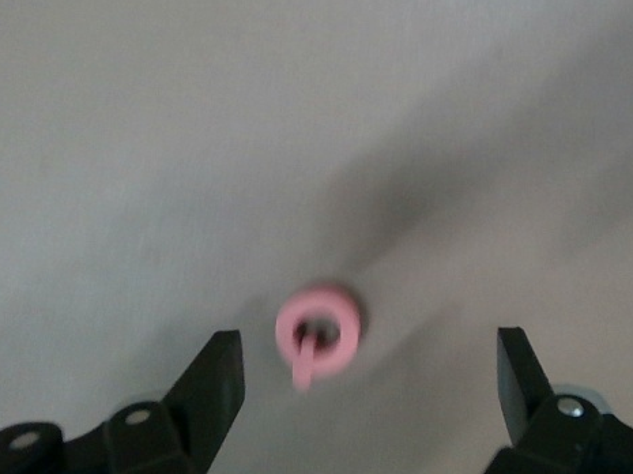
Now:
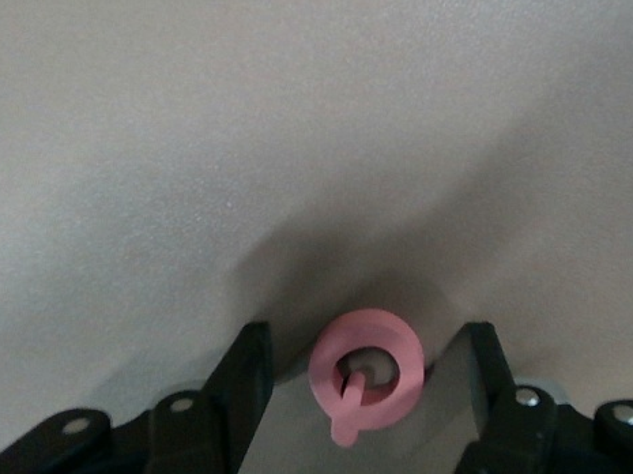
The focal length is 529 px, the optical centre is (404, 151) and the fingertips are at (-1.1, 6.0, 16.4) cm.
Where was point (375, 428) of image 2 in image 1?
[324, 376]
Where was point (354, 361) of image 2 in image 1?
[310, 327]
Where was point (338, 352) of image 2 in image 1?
[297, 318]
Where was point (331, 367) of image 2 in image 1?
[291, 329]
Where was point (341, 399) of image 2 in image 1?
[298, 356]
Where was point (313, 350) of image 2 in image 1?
[279, 317]
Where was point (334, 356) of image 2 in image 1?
[293, 321]
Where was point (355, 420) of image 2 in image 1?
[310, 371]
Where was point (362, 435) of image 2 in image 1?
[315, 382]
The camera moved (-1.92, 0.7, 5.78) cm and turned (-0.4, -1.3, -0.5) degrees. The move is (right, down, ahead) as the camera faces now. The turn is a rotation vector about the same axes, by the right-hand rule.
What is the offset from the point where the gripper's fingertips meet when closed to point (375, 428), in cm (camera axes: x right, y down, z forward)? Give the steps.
In image 1: (324, 376)
Lens distortion: small
Without the rotation = (324, 376) rotated by (0.4, 1.3, 0.5) degrees = (335, 370)
Disparity in y = 370 - 428 = -58 px
Pixels from centre = 370 - 151 = 219 px
Depth = (focal length · move down - pixels from centre · move ahead) / disparity = (529 · 0.7 - 219 · 5.78) / (-58) = (370.3 - 1265.82) / (-58) = -895.52 / (-58) = 15.4 cm
Right of the camera = (x - centre x) · depth / focal length = (375 - 404) · 15.4 / 529 = -0.8 cm
Down from the camera = (y - centre y) · depth / focal length = (428 - 151) · 15.4 / 529 = 8.1 cm
Offset = (right, down, depth) - fingertips = (-0.8, 8.1, 15.4) - (-1.1, 6.0, 16.4) = (0.3, 2.1, -1.0) cm
Between the fingers? no
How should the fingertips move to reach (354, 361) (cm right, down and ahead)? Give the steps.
In image 1: (310, 327)
Lens distortion: small
Without the rotation = (310, 327) rotated by (0.4, 1.3, 0.5) degrees = (321, 321)
Disparity in y = 321 - 361 = -40 px
Pixels from centre = 321 - 151 = 170 px
Depth = (focal length · move down - pixels from centre · move ahead) / disparity = (529 · 0.7 - 170 · 5.78) / (-40) = (370.3 - 982.6) / (-40) = -612.3 / (-40) = 15.3 cm
Right of the camera = (x - centre x) · depth / focal length = (354 - 404) · 15.3 / 529 = -1.4 cm
Down from the camera = (y - centre y) · depth / focal length = (361 - 151) · 15.3 / 529 = 6.1 cm
Offset = (right, down, depth) - fingertips = (-1.4, 6.1, 15.3) - (-1.1, 6.0, 16.4) = (-0.3, 0.1, -1.1) cm
Between the fingers? yes
